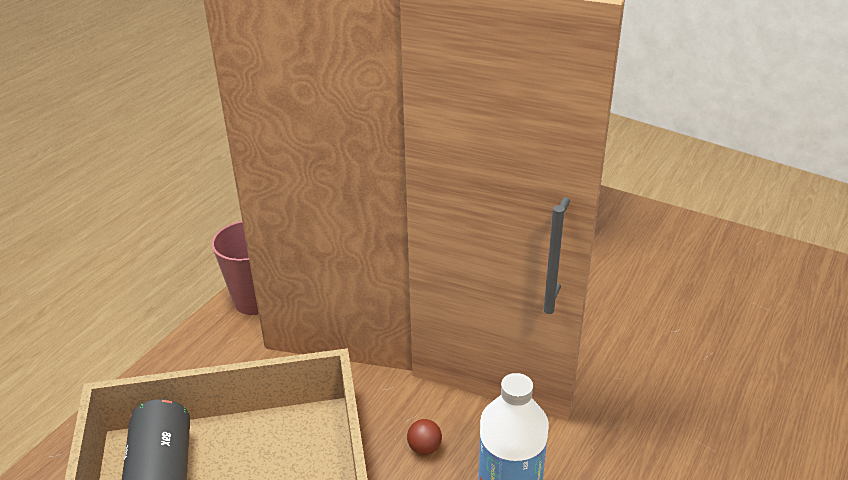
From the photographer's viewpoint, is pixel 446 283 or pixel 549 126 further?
pixel 446 283

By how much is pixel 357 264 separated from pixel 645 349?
39.7 centimetres

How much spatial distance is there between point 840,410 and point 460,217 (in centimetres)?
52.5

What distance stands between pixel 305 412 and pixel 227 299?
251mm

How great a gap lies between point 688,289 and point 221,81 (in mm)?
700

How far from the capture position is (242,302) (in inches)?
45.01

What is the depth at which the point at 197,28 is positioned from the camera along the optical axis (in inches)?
167.86

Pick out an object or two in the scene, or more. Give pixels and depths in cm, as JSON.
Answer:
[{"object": "ball", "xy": [424, 436], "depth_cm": 93.9}]

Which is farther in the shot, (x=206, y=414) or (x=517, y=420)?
(x=206, y=414)

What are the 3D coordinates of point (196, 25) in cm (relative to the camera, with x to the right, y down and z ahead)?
(-115.6, -109.0, 429.5)

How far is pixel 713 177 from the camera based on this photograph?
308.3 centimetres

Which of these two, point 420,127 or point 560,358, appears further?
point 560,358

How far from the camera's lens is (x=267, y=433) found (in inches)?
38.87

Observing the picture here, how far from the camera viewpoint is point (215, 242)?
3.686ft

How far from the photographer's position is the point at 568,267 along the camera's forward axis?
86.7 centimetres

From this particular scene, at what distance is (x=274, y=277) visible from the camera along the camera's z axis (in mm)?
1025

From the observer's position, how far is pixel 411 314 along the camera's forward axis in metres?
1.00

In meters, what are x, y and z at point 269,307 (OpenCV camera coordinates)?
(-0.193, 0.084, 1.058)
